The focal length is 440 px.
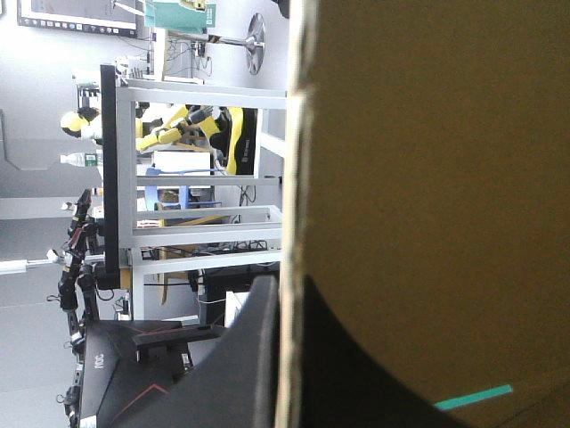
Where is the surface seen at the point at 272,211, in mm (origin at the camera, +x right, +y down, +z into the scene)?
(-54, 129, 2798)

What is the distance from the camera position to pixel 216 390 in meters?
0.068

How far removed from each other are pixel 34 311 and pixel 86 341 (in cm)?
235.2

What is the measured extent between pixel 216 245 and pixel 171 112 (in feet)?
4.456

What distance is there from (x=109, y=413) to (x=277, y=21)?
2456 mm

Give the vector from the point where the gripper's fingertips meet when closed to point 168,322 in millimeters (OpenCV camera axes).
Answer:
(-442, 481, 1614)

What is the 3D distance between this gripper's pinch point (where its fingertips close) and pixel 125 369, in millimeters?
1546

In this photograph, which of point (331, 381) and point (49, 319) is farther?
point (49, 319)

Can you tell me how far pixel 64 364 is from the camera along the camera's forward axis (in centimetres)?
312.6

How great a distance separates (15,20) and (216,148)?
3.019m

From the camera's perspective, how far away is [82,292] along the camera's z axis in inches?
69.64

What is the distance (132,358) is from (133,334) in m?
0.139

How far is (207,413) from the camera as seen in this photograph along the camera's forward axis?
6.1cm

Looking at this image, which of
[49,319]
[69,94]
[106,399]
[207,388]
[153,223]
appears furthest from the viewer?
[69,94]

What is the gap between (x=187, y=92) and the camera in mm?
1649

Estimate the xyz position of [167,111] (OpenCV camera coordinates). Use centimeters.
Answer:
(-83.4, -59.3, 324.7)

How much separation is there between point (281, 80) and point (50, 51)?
3323 mm

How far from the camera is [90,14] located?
502.7 centimetres

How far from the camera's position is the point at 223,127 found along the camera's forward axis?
3.406 meters

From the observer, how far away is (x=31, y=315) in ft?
11.423

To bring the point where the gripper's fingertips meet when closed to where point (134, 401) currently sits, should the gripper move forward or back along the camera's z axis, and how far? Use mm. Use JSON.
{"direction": "forward", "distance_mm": 1229}

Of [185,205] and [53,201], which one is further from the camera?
[53,201]

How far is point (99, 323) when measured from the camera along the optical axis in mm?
1698

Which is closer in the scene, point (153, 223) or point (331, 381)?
point (331, 381)

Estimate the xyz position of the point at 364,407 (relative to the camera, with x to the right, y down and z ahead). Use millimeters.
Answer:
(12, 30, 62)

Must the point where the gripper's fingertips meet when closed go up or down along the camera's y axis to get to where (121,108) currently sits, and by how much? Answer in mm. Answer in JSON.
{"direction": "up", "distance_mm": 322}

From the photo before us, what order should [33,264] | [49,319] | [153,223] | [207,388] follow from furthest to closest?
[49,319], [153,223], [33,264], [207,388]
